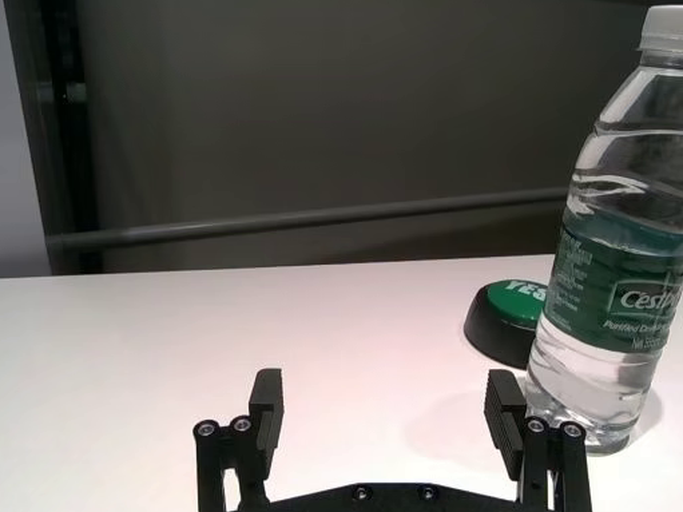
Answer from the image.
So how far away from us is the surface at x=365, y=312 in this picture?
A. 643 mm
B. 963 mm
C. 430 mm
C.

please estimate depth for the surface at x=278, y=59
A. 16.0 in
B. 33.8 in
B.

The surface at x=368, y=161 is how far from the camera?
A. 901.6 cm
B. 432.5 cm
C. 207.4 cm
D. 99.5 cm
D.

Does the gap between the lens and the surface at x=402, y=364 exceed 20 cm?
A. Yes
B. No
A.

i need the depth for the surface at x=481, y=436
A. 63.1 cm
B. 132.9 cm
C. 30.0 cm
C.

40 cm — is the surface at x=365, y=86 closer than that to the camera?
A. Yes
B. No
B.

